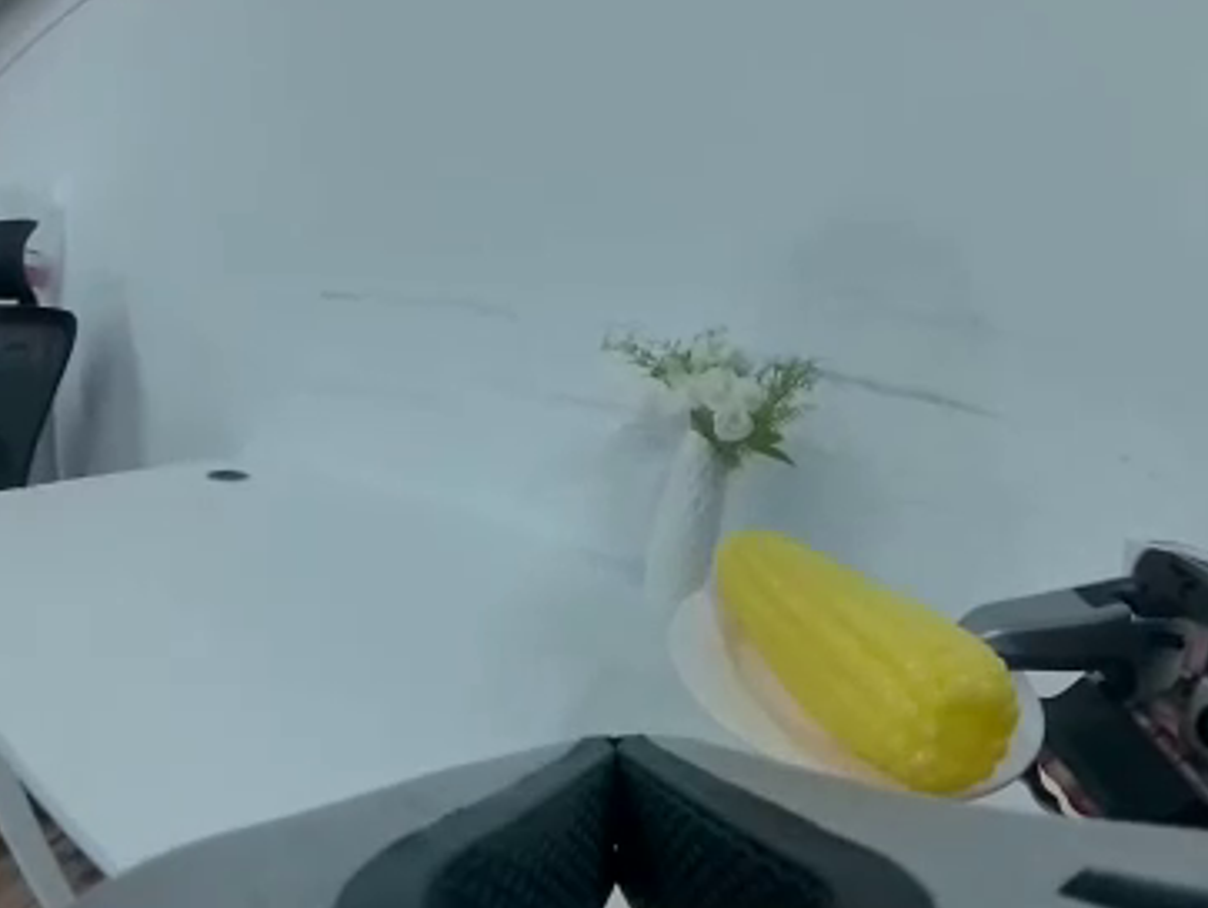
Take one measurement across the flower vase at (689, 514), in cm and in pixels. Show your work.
Physical size ≈ 18.5 cm
Endpoints: (666, 607), (707, 445)
Apparent size = sqrt((707 - 666)^2 + (607 - 445)^2) = 167 px
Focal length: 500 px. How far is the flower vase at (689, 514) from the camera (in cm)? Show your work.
Distance = focal length * physical size / apparent size = 500 * 18.5 / 167 = 55.4 cm
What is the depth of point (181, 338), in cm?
84.4
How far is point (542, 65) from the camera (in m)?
0.626
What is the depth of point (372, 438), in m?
0.774
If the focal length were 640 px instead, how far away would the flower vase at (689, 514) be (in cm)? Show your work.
Distance = focal length * physical size / apparent size = 640 * 18.5 / 167 = 70.9 cm
